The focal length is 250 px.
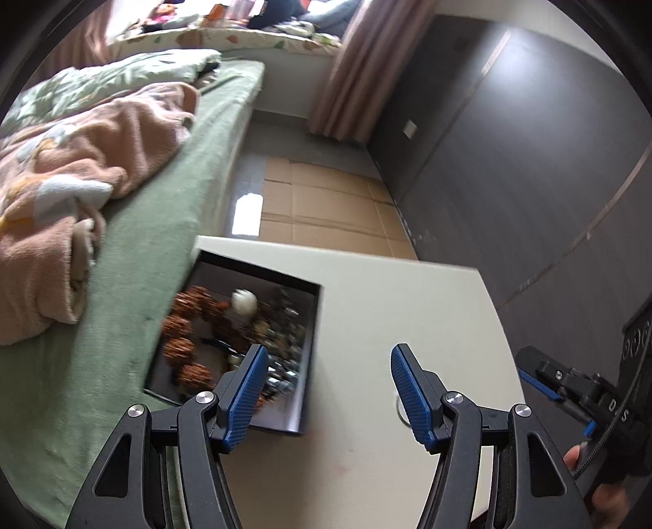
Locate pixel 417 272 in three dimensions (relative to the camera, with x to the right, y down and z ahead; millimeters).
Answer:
(124, -14, 333)

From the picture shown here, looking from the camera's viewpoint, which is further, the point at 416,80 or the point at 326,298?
the point at 416,80

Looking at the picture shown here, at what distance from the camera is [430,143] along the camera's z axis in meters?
0.972

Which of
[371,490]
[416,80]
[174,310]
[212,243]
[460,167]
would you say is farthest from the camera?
[416,80]

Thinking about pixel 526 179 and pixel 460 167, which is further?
pixel 460 167

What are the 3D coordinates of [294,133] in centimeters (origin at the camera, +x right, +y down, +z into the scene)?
(-21.7, -95.7, 139.6)

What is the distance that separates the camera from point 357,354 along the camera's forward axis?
239 millimetres

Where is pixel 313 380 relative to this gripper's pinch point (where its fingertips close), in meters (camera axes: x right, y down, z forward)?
(-0.012, 0.051, 0.079)

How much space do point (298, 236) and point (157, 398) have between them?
0.837m

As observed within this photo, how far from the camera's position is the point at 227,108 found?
1.565ft

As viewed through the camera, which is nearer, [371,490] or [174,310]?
[174,310]

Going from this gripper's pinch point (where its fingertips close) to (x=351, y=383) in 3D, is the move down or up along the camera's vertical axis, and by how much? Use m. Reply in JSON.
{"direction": "down", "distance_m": 0.059}

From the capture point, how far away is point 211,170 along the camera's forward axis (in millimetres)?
340

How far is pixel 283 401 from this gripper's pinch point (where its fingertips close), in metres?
0.088

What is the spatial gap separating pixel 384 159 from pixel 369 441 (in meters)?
1.512

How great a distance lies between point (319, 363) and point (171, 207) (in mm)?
253

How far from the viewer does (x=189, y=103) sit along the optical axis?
367 millimetres

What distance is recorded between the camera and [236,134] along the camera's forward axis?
0.545 metres

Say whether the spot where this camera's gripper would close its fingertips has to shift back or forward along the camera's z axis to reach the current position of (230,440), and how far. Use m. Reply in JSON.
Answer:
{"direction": "back", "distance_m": 0.068}

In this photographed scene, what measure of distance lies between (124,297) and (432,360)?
0.334m

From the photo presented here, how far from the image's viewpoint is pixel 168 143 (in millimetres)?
282

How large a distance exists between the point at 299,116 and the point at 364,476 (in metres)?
1.776

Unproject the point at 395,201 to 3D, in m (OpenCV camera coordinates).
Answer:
(0.360, -0.438, 1.264)

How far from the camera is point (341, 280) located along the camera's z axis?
28.3 cm

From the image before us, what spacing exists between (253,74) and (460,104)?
88.6cm

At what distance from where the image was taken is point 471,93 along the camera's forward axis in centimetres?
68.7

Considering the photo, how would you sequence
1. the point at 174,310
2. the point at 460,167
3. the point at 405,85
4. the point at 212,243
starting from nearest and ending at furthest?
the point at 174,310 < the point at 212,243 < the point at 460,167 < the point at 405,85
